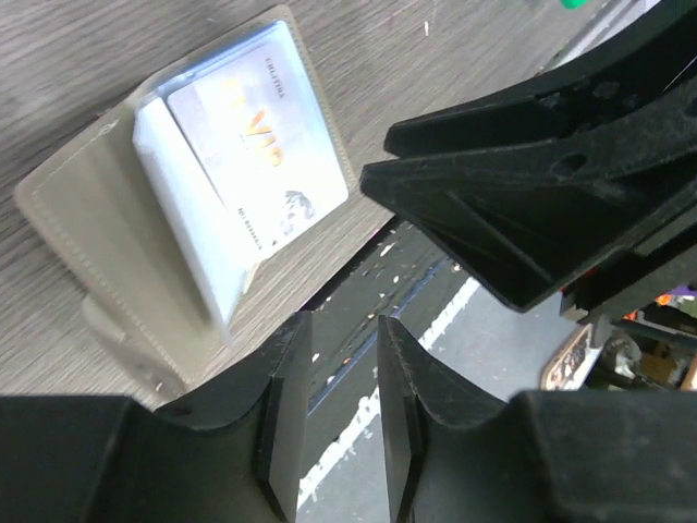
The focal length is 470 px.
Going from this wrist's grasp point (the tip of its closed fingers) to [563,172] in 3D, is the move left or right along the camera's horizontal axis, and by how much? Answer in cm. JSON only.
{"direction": "right", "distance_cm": 6.4}

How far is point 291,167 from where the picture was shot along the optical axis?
0.233 metres

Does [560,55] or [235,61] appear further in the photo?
[560,55]

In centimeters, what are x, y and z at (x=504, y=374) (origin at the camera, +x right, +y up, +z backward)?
(18.2, -13.2, -54.7)

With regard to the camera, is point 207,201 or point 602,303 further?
point 207,201

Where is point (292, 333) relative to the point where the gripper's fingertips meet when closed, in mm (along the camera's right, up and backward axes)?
(-12, 0, 30)

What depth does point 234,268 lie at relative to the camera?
225 millimetres

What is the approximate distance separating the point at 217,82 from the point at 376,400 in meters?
0.263

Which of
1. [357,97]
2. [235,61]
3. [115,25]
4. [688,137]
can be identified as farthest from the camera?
[357,97]

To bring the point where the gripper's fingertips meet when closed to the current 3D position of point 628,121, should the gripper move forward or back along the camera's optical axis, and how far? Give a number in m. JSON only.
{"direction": "back", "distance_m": 0.025}

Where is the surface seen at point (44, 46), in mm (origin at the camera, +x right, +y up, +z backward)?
(-107, 75, -164)

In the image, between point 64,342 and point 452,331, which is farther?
point 452,331

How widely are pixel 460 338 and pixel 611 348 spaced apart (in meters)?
3.176

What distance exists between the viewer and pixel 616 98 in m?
0.152

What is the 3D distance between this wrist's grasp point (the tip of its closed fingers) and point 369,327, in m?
0.195

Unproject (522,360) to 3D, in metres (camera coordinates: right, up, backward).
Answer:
(0.214, -0.122, -0.578)

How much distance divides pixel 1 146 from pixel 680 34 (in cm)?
22.0

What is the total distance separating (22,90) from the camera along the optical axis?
16.3cm

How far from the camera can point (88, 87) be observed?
0.581 ft

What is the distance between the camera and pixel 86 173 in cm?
15.8

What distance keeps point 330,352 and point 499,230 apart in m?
0.177

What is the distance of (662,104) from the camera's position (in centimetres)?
11.8

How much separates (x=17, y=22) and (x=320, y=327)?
21.4cm

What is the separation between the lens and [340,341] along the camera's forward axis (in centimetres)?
32.2

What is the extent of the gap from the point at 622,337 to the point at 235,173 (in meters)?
3.545

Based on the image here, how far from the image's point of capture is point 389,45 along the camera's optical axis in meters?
0.282

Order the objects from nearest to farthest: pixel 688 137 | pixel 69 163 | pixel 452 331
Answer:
pixel 688 137 < pixel 69 163 < pixel 452 331
